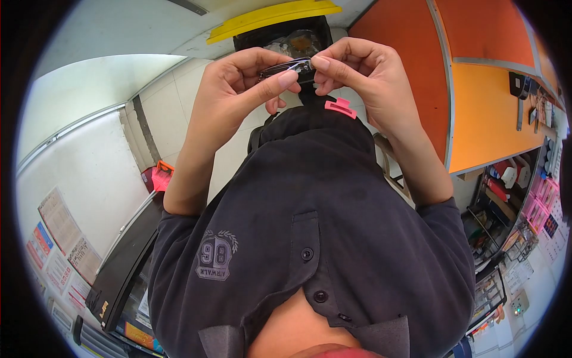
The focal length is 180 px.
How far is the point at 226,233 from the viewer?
0.578ft

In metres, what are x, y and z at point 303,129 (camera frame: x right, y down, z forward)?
(0.012, -0.093, 0.325)

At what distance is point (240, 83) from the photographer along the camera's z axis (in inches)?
5.85

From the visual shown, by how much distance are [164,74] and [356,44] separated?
60.62 inches

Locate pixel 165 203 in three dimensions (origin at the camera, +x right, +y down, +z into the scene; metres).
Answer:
(-0.216, 0.038, 0.243)

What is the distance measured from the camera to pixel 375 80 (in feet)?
0.42

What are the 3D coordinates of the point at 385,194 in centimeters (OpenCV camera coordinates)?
(9.6, 1.6, 18.4)

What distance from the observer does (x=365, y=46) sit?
120 mm

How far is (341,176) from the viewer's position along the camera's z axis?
206 mm

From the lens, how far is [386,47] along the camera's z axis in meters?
0.12

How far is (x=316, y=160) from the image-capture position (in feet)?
0.77

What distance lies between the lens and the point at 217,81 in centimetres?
12.2

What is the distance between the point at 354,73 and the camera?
0.13 metres
